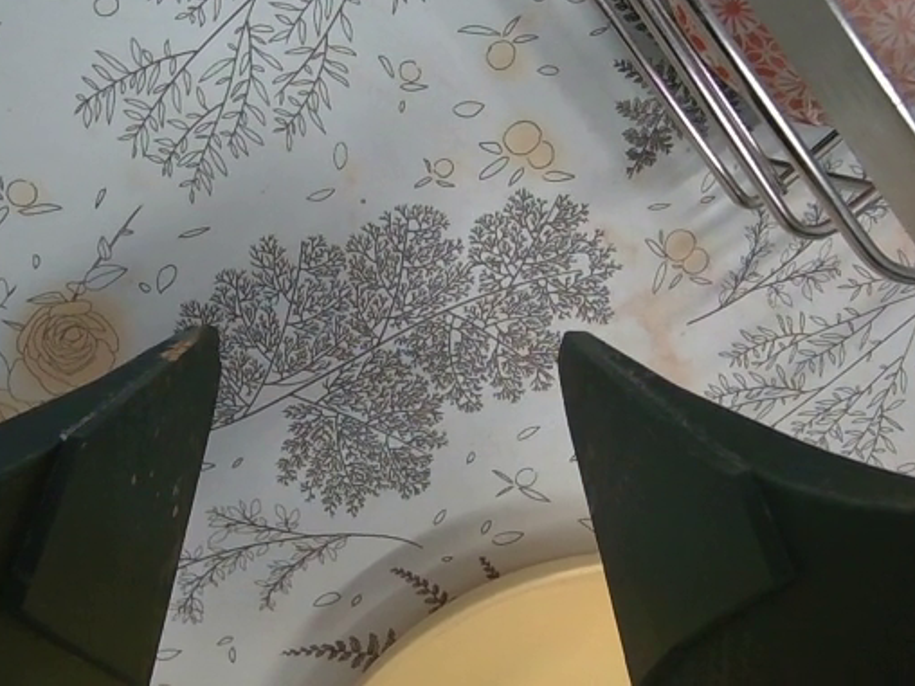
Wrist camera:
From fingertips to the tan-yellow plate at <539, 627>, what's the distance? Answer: 13.2 cm
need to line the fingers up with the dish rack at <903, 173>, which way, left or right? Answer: Right
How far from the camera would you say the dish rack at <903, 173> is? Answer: 10.2 cm
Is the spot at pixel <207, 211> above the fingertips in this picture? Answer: Yes
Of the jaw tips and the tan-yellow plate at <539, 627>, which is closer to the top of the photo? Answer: The jaw tips
